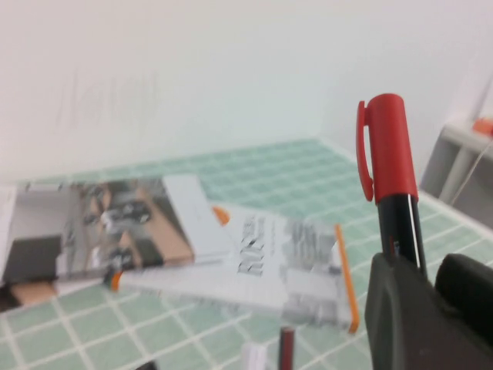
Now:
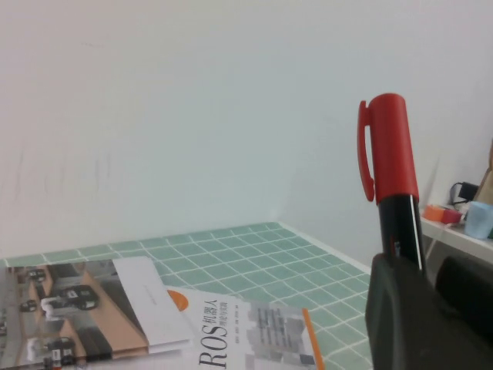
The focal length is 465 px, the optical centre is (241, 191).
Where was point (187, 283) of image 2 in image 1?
[230, 199]
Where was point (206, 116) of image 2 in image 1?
[247, 34]
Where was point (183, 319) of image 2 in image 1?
[225, 233]
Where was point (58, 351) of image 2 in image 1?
[118, 258]
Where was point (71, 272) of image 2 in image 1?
[126, 188]
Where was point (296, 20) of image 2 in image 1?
out of view
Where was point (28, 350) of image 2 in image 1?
[93, 257]
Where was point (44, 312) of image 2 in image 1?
[105, 224]
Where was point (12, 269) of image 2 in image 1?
[75, 185]
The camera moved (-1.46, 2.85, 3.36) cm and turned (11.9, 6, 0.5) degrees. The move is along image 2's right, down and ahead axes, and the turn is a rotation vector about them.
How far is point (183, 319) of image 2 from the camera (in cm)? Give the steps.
Same point in image 1: (225, 233)
Lens distortion: small
Corrected for the turn = (225, 233) rotated by (-11.9, -6, -0.5) degrees = (175, 335)
Disparity in y = 335 − 319 = 16 px
Pixels from centre = 335 − 191 = 144 px
Depth = (focal length × move down − pixels from centre × move ahead) / disparity = (465 × 2.85 − 144 × 3.36) / 16 = (1325.25 − 483.84) / 16 = 841.41 / 16 = 52.6 cm
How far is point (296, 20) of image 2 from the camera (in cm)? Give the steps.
Same point in image 1: out of view, so can't triangulate
Depth by eye ≈ 77.0 cm
